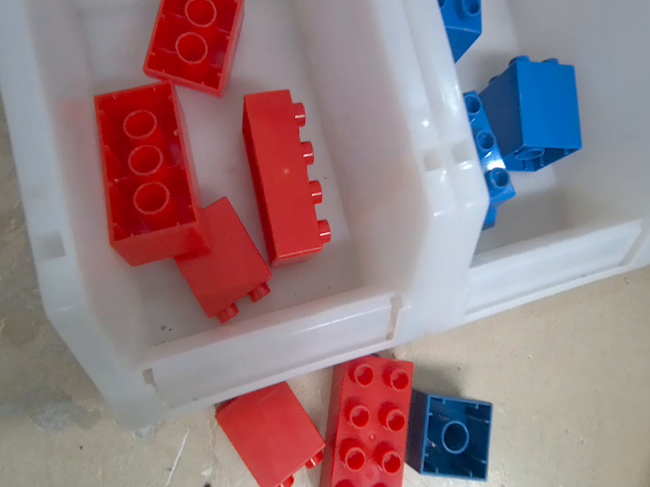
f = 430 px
(1) If a vertical crop line were drawn between the red oblong lego at (297, 234) and the blue brick at (449, 424), which side, right or left, should you keep to retain the red oblong lego at (297, 234)?
(A) right (B) left
Solution: (B)
(2) With y measured upward from the image's bottom edge, is the y of the blue brick at (449, 424) less than the y of the red oblong lego at (297, 234)?
(A) no (B) yes
Solution: (B)
(3) For someone facing the camera, would it be right to tell them the red oblong lego at (297, 234) is on their left compared to the blue brick at (449, 424)?
(A) no (B) yes
Solution: (A)
(4) If you pan a magnifier upward starting at the photo's bottom edge, which of the blue brick at (449, 424) or the red oblong lego at (297, 234) does it pass over first?
(A) the red oblong lego (B) the blue brick
Solution: (B)
